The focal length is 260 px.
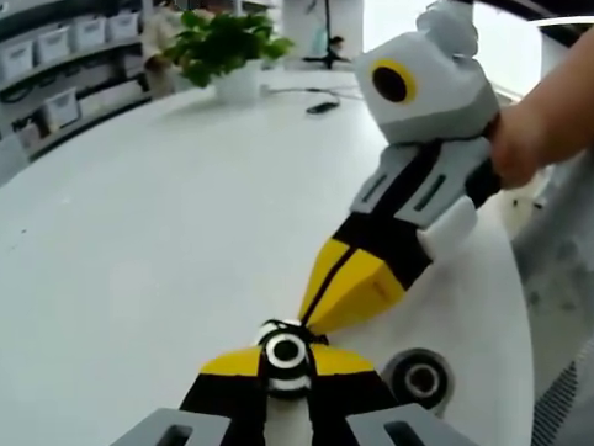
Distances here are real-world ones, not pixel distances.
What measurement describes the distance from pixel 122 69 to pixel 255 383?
115.77 inches

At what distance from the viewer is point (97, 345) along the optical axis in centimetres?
12.8

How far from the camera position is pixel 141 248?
0.21 m

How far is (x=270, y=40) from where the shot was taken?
595 millimetres

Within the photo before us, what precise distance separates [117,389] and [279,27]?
470.8 cm

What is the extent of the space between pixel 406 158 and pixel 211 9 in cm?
361.8

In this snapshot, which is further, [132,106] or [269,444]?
[132,106]

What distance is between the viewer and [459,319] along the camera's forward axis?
148mm

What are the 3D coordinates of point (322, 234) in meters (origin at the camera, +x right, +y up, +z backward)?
(0.022, -0.010, -0.222)

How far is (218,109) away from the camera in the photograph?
64.7 centimetres

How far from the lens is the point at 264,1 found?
2949 mm

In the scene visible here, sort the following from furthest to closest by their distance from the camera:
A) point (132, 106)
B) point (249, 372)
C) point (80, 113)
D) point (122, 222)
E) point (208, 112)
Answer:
1. point (132, 106)
2. point (80, 113)
3. point (208, 112)
4. point (122, 222)
5. point (249, 372)

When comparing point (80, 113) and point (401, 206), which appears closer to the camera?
point (401, 206)

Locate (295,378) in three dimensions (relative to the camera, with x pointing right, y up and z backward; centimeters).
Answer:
(0.0, -7.4, -10.9)

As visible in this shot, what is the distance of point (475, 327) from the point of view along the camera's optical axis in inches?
5.57

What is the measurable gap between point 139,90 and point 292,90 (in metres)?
2.03

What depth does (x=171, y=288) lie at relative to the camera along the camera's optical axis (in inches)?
6.84

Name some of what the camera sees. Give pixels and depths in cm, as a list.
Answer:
- metal wheel (285, 351): 11.9 cm
